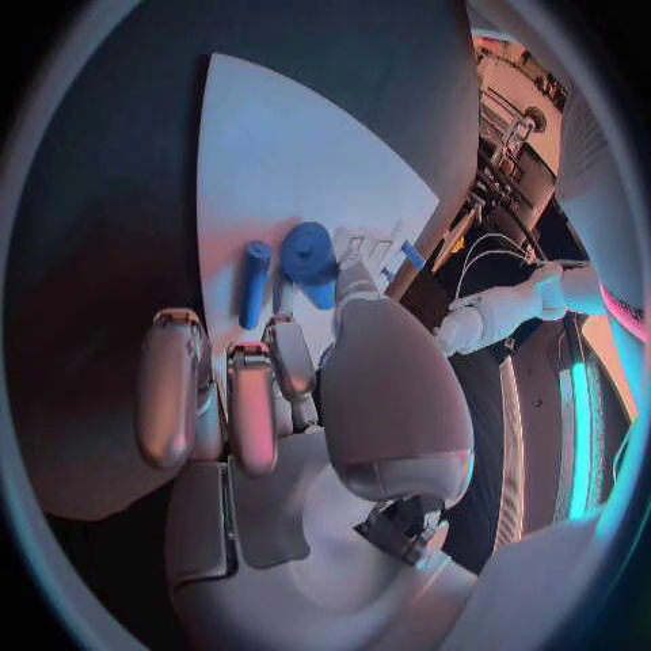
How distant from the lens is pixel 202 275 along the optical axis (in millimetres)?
88

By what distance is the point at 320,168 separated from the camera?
98 mm

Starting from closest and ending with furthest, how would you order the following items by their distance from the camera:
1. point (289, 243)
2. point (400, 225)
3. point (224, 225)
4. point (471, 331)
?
point (224, 225), point (289, 243), point (400, 225), point (471, 331)

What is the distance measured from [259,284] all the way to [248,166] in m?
0.05

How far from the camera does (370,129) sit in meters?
0.10

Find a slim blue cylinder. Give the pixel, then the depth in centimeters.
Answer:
[252,284], 9.9 centimeters

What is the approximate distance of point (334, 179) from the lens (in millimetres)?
110

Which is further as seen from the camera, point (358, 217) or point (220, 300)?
point (358, 217)

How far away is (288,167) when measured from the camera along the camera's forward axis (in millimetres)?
84

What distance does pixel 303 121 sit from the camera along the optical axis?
0.07 meters

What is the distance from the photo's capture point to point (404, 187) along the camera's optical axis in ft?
0.57

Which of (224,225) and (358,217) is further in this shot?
(358,217)

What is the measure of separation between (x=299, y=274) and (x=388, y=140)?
11.6cm

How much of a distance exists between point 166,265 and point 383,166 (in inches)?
6.62

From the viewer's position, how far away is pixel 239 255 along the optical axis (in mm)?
99

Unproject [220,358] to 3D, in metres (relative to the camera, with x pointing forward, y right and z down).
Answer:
(0.142, -0.087, 0.024)

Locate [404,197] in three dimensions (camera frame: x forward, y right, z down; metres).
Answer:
(0.188, 0.100, -0.123)
